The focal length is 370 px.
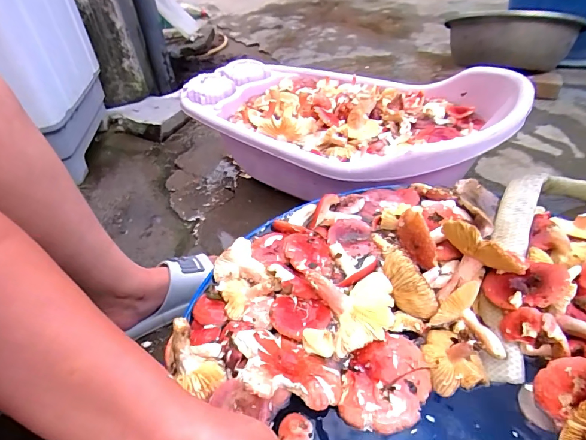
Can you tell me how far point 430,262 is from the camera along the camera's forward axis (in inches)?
17.70

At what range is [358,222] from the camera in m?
0.532

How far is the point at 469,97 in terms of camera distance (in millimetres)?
866

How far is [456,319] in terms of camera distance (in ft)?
1.292

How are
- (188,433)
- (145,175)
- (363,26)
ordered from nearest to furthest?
(188,433)
(145,175)
(363,26)

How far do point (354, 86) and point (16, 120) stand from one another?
31.59 inches

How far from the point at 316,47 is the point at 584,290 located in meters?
1.804

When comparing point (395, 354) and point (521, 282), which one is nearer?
point (395, 354)

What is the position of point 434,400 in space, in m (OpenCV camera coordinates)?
(0.132, 0.168, 0.344)

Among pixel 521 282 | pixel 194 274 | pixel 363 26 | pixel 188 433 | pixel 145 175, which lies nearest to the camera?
pixel 188 433

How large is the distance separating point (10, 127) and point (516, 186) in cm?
66.6

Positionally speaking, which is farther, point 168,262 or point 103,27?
point 103,27

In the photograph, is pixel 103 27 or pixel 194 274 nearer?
pixel 194 274

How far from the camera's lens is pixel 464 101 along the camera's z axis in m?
0.878

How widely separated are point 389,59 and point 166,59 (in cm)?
98.6

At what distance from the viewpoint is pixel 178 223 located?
0.906m

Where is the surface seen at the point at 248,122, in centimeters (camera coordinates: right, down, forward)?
(-11.0, -23.9, 90.9)

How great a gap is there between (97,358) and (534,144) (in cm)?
114.8

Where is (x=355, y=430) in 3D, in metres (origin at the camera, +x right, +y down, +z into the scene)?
(0.055, 0.186, 0.329)

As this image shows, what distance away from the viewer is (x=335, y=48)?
188.9 cm

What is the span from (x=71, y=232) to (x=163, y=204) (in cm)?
47.4

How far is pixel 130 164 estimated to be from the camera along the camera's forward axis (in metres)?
1.147

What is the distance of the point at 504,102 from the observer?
0.744m
